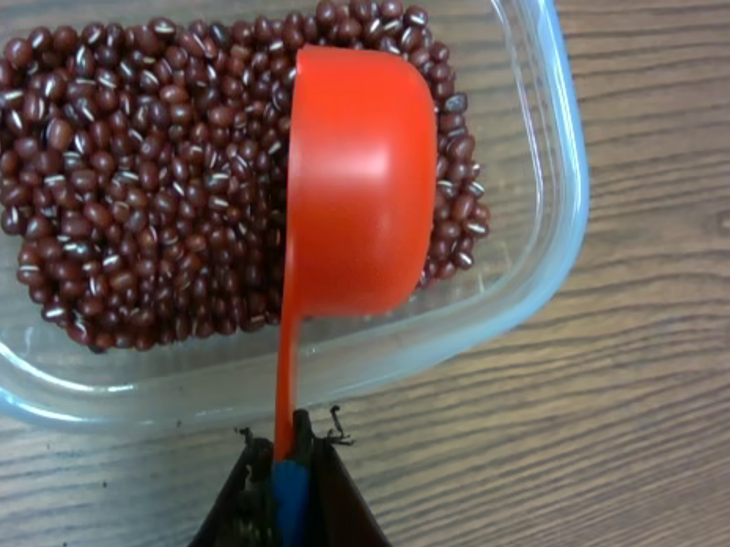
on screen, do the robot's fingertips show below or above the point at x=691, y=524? Above.
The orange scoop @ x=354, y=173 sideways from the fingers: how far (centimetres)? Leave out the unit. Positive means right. 1.0
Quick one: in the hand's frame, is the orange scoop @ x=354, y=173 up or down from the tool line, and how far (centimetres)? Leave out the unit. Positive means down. -4.8
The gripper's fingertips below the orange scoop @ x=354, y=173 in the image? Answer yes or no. Yes.
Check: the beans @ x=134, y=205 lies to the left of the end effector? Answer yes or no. Yes.
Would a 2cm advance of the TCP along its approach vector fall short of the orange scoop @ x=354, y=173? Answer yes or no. Yes.
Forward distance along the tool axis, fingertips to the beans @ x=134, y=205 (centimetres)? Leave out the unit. 6.3
